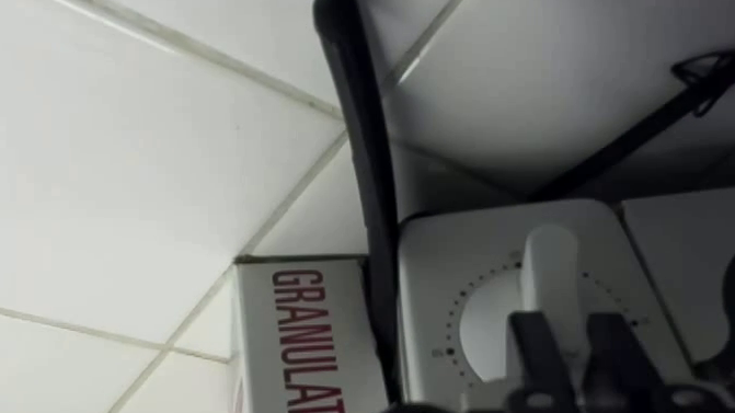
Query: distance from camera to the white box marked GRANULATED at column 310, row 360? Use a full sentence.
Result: The distance from the camera to the white box marked GRANULATED at column 310, row 360 is 22.1 centimetres.
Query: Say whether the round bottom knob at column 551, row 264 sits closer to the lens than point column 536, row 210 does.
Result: Yes
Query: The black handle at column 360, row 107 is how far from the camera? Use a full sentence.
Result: The black handle at column 360, row 107 lies at roughly 19.7 centimetres from the camera.
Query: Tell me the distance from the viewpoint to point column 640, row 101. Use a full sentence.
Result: The picture puts point column 640, row 101 at a depth of 22.4 centimetres.
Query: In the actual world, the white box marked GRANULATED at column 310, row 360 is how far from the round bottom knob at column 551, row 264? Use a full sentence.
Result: As the crow flies, the white box marked GRANULATED at column 310, row 360 to the round bottom knob at column 551, row 264 is 7.6 centimetres.
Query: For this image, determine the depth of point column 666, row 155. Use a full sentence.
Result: The range from the camera to point column 666, row 155 is 24.2 centimetres.
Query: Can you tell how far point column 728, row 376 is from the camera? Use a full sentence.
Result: The estimated depth of point column 728, row 376 from the camera is 19.4 centimetres.
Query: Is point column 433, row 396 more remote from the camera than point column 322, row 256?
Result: No
